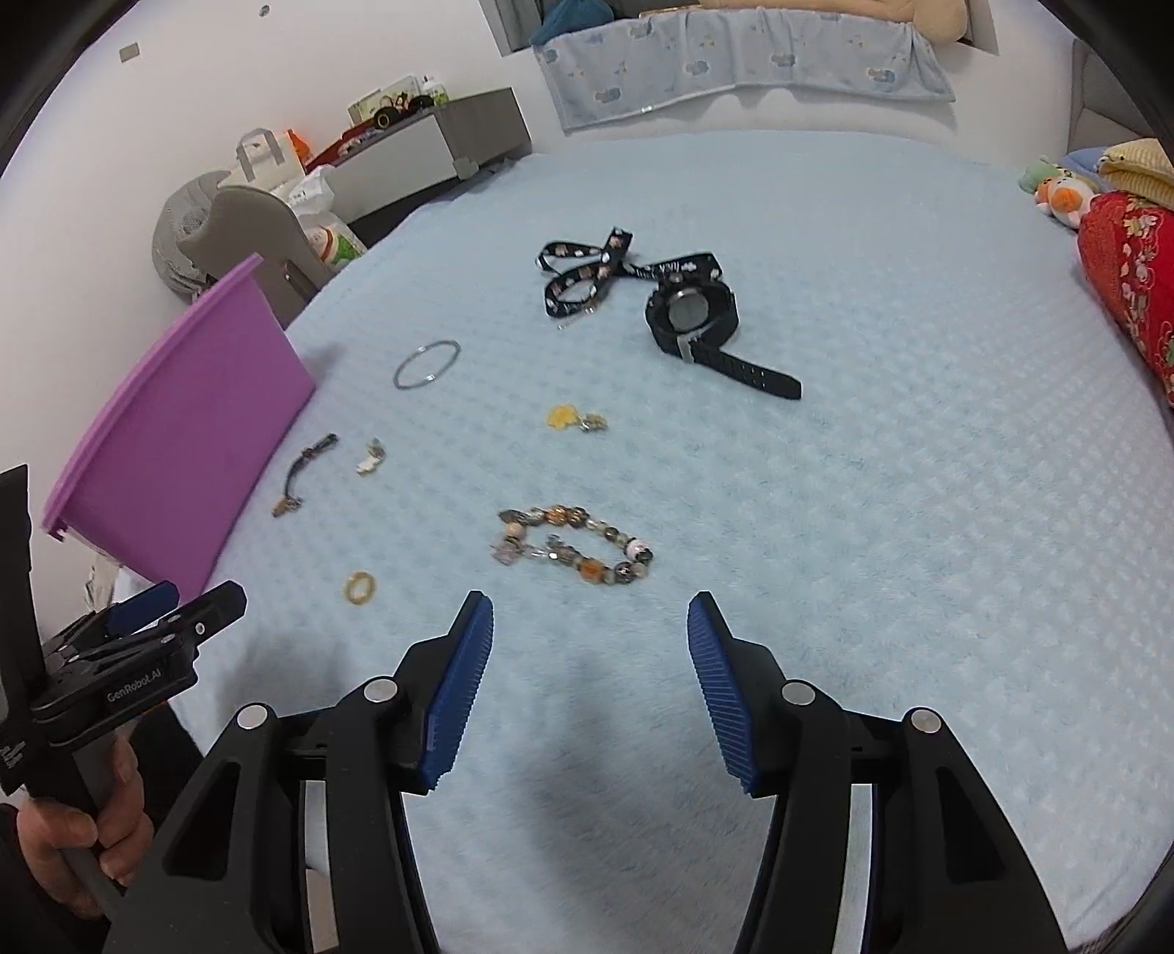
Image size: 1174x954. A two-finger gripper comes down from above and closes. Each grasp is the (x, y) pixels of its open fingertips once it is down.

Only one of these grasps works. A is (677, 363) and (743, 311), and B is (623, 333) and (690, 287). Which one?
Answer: A

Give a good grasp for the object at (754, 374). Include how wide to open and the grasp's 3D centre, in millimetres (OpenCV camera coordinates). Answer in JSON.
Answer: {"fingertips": [[649, 341], [743, 307]], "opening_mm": 78, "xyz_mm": [77, -127, 298]}

